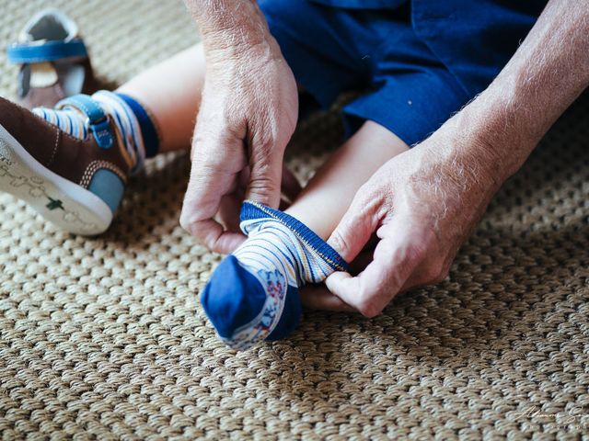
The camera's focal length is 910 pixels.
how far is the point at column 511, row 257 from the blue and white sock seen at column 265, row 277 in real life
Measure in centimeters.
21 cm

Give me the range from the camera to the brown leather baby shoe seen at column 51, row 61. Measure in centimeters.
81 cm

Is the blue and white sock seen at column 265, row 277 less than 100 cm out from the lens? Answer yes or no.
yes

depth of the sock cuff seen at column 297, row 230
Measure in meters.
0.65 m

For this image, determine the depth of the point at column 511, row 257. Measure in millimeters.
709 mm

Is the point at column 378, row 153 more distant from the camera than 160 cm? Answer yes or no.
no

